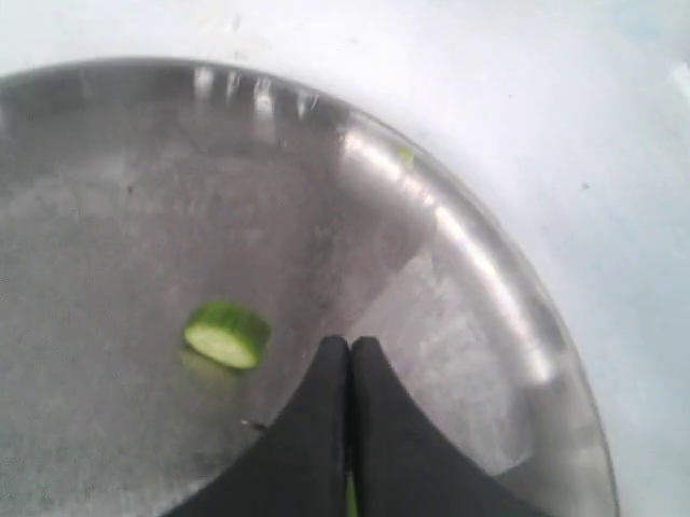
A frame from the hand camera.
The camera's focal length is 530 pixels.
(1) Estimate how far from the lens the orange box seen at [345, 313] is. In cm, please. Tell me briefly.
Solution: This photo doesn't show any orange box.
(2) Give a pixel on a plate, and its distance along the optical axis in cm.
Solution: [474, 270], 23.0 cm
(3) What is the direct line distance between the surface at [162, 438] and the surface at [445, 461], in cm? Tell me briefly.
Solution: Looks like 11.6 cm.
